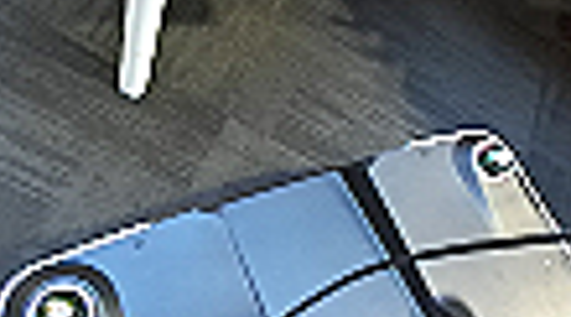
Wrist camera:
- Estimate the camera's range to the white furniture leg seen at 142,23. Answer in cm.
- 67.8 cm
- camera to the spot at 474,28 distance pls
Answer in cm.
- 115.5 cm
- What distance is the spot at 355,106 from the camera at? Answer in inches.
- 37.1 in
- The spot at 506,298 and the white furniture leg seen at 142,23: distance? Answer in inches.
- 23.7 in
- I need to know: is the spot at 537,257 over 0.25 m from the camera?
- yes
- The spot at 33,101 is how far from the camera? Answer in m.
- 0.728 m
